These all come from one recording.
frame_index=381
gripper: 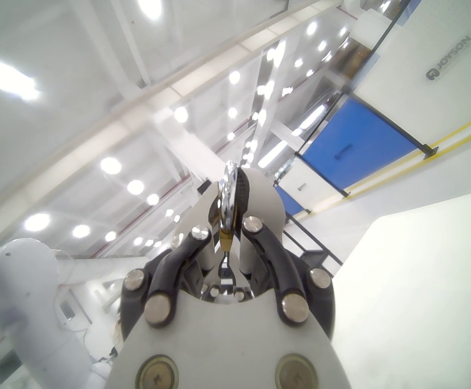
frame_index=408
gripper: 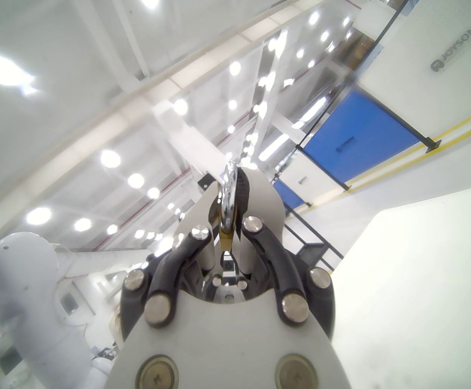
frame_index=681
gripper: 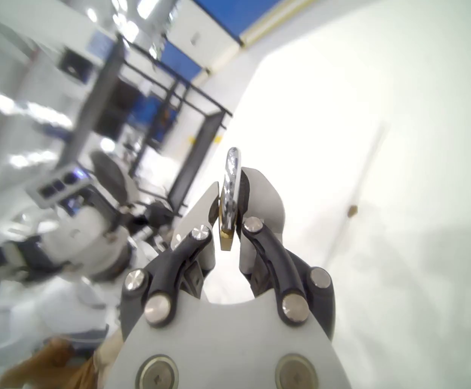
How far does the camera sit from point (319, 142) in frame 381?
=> Point (319, 142) in frame 381 sits about 9.3ft away.
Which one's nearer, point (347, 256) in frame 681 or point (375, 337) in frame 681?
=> The nearer one is point (375, 337) in frame 681.
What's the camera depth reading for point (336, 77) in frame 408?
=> Its depth is about 17.8ft.
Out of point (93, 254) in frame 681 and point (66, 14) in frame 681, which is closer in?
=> Point (93, 254) in frame 681 is nearer.
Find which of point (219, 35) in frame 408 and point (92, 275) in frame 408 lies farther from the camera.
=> Point (92, 275) in frame 408 lies farther out.
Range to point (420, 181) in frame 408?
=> Maybe 5.3ft.
